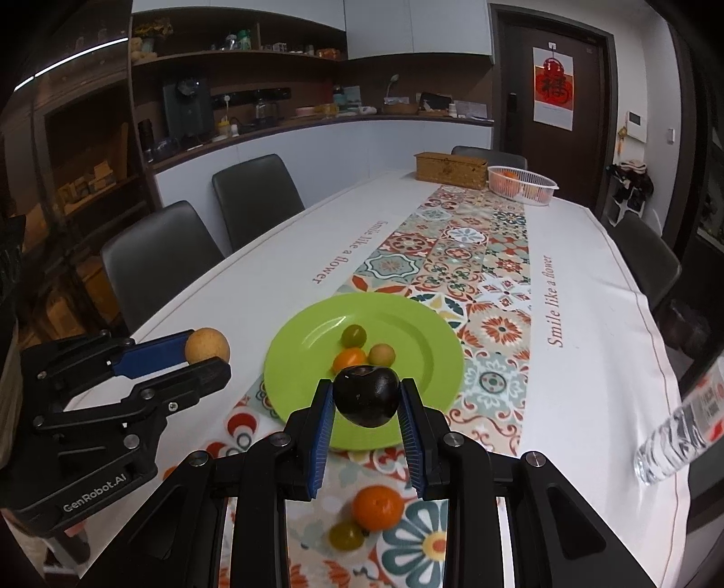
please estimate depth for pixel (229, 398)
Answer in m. 0.283 metres
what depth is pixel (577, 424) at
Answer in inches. 8.8 inches
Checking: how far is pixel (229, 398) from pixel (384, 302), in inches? 9.1 inches
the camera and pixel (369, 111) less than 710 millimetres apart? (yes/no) no
